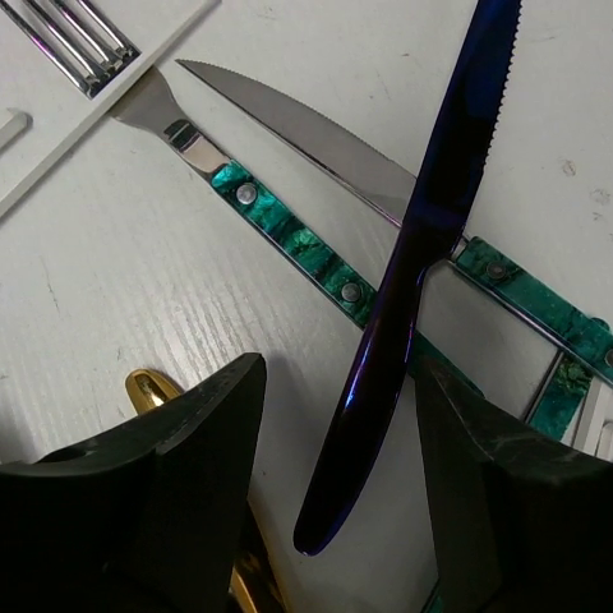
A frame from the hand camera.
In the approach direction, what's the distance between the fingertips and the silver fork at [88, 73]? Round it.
4 in.
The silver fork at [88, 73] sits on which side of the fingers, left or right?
Left.
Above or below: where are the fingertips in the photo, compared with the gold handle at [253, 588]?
Above.
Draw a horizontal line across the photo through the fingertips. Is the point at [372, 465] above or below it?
Below.
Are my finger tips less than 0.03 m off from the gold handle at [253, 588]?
Nope.
